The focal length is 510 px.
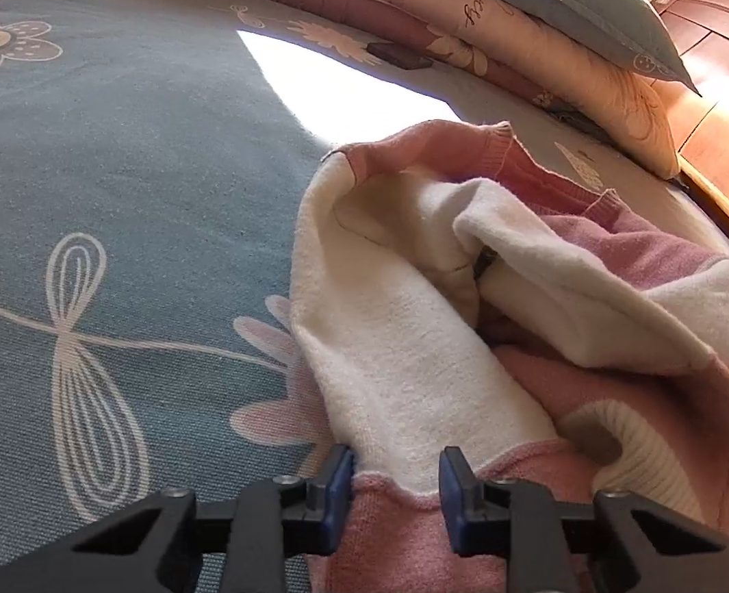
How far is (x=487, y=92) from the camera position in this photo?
819 millimetres

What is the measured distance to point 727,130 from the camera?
96.5cm

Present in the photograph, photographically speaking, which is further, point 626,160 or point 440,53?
point 626,160

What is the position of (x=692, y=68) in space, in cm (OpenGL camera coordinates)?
(90.9, 67.4, -112.3)

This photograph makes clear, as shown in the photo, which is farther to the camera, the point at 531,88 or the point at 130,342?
the point at 531,88

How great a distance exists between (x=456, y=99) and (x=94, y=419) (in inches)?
25.57

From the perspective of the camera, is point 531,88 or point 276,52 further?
point 531,88

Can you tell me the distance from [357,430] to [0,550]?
12.3 cm

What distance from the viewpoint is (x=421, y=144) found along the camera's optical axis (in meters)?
0.29

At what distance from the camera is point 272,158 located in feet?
1.11

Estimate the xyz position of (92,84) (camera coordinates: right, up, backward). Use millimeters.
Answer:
(-211, 166, -329)

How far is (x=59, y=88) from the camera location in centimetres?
30.9

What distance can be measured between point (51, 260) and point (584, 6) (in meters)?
0.94

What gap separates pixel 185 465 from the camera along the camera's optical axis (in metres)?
0.16

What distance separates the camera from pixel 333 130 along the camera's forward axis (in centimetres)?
41.4

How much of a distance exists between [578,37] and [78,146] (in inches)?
35.68

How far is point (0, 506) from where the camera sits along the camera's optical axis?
0.12 metres

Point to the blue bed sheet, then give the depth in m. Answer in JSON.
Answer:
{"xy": [62, 163], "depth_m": 0.249}
